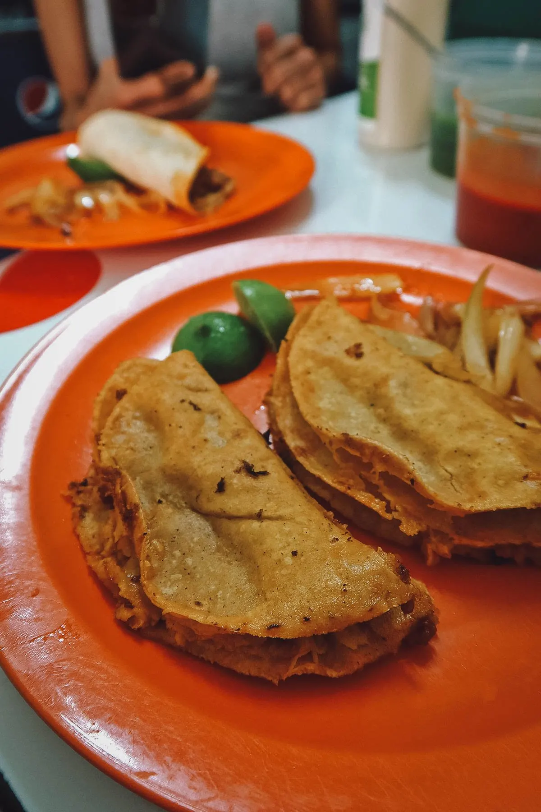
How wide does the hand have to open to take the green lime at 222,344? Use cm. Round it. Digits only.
4
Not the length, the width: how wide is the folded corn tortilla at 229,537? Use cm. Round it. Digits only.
7
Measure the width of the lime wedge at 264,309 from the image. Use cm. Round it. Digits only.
2
